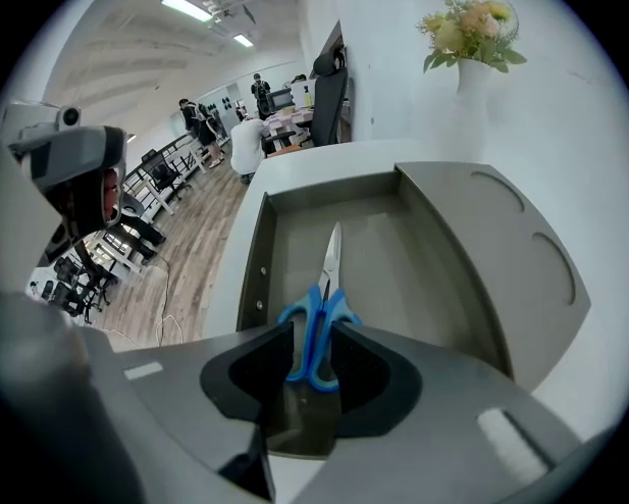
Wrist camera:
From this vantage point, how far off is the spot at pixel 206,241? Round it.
~143 centimeters

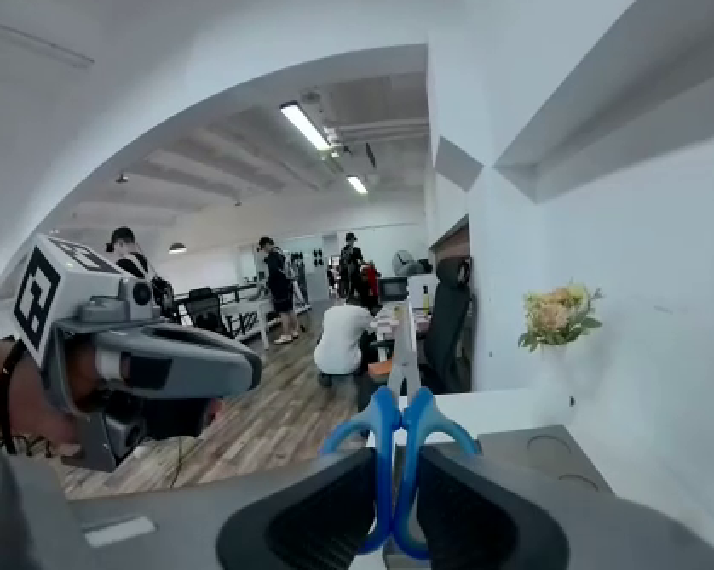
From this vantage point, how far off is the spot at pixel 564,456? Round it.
~28 centimeters

